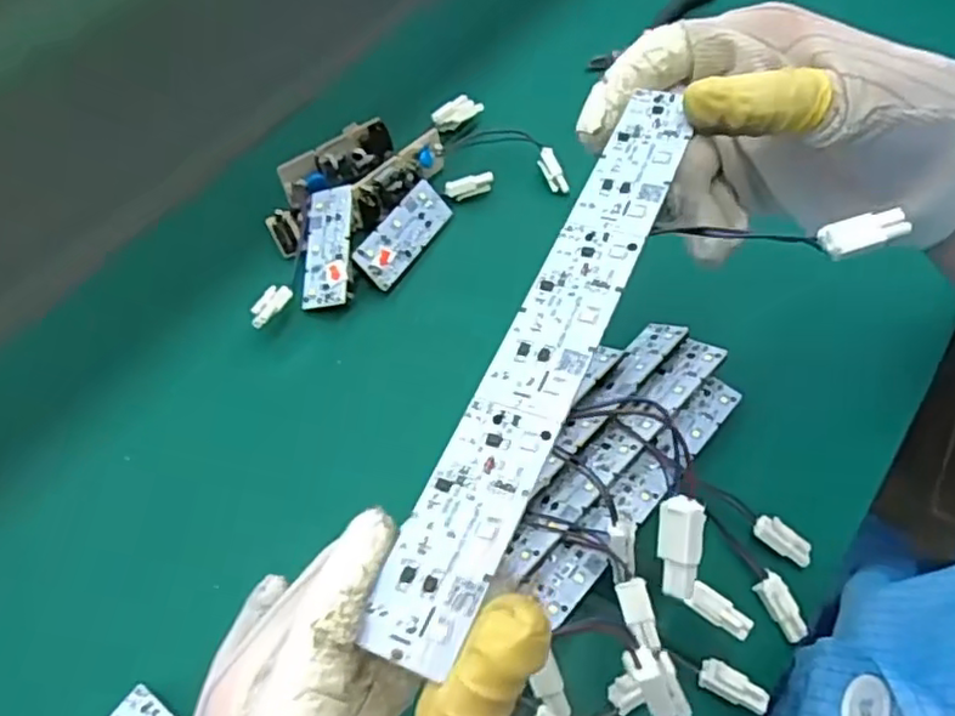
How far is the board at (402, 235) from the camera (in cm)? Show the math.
Edges: (441, 196), (366, 275)
Actual span: about 5.6 cm
Span in the image = sqrt((441 - 366)^2 + (275 - 196)^2) = 109 px
Focal length: about 740 px
Depth = focal length * actual span / span in the image = 740 * 5.6 / 109 = 38.0 cm
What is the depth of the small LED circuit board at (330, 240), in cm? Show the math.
Edges: (334, 187), (325, 308)
Actual span: about 6.1 cm
Span in the image = sqrt((334 - 325)^2 + (308 - 187)^2) = 121 px
Depth = focal length * actual span / span in the image = 740 * 6.1 / 121 = 37.3 cm
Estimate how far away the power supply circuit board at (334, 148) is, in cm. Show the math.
Edges: (282, 189), (388, 130)
Actual span: about 6.4 cm
Span in the image = sqrt((388 - 282)^2 + (189 - 130)^2) = 121 px
Depth = focal length * actual span / span in the image = 740 * 6.4 / 121 = 39.1 cm
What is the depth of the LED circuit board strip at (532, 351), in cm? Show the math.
Edges: (661, 92), (395, 665)
Actual span: about 16.7 cm
Span in the image = sqrt((661 - 395)^2 + (665 - 92)^2) = 632 px
Depth = focal length * actual span / span in the image = 740 * 16.7 / 632 = 19.6 cm
